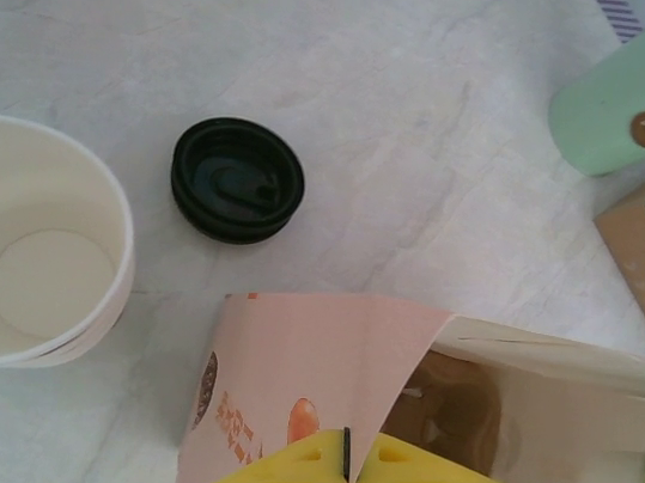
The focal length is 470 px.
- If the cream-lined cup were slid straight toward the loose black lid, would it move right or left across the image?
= right
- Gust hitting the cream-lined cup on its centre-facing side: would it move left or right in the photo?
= left
